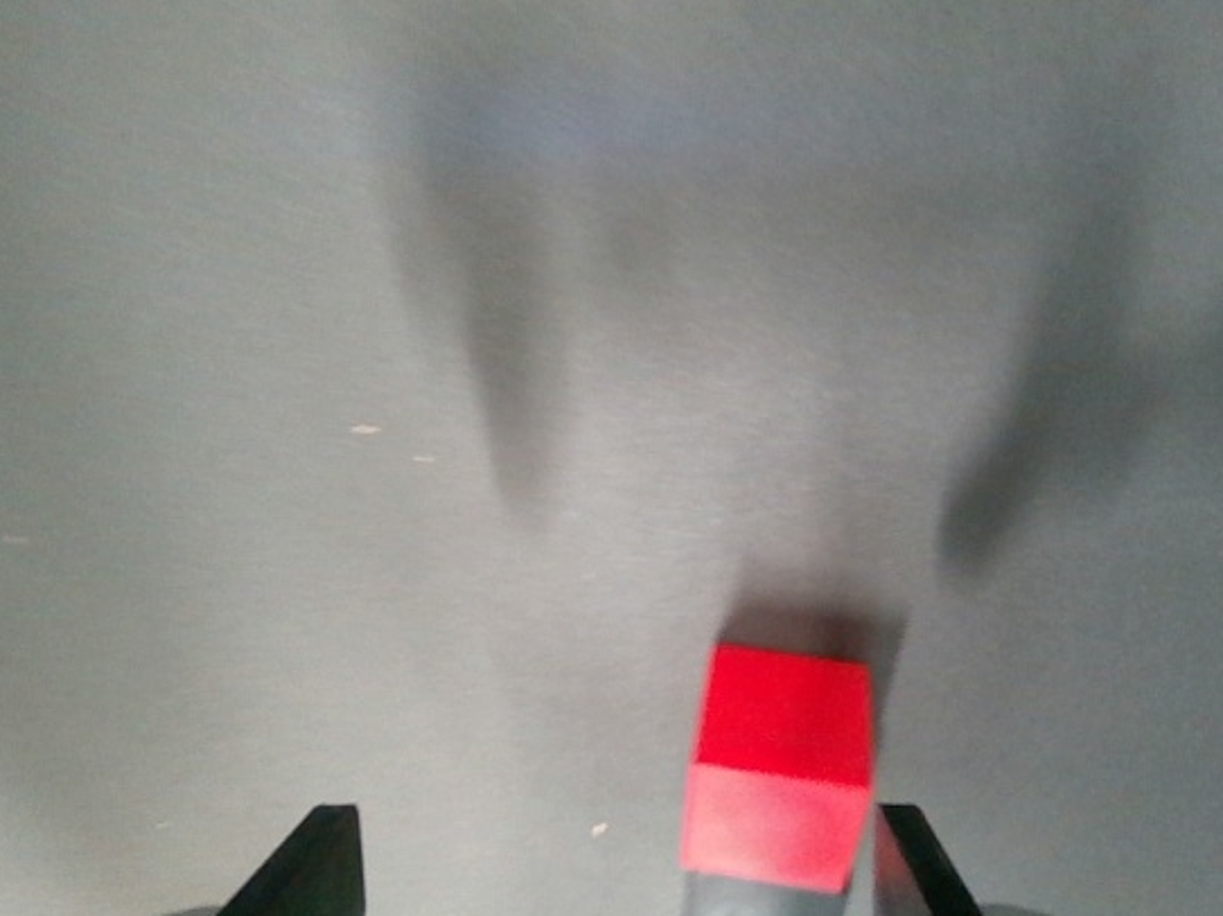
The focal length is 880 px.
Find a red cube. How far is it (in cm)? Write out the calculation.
Location: (779, 784)
Opposite edges: (766, 881), (799, 655)
Apparent size = √((799 - 766)² + (881 - 655)²) = 228 px
True size ≈ 4.9 cm
Depth = focal length · true size / apparent size = 880 · 4.9 / 228 = 18.9 cm
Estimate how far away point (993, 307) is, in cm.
14.6
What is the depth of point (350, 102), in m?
0.14
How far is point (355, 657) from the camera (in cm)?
21.9
